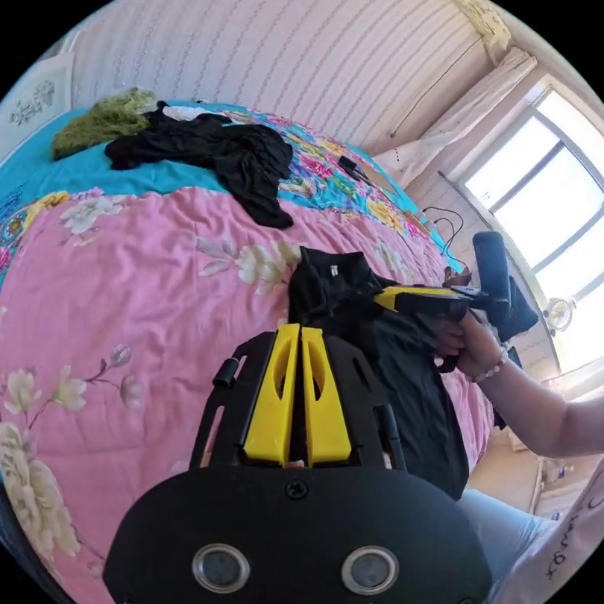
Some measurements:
Am I right that the point at (232,416) is closer to the camera than the point at (375,165), or not? (Y/N) Answer: Y.
From this vantage point, how far off is the point at (129,315)? Answer: Roughly 203 mm from the viewpoint.
From where this photo was taken, how far away is the point at (392,177)? Answer: About 1604 mm from the camera.
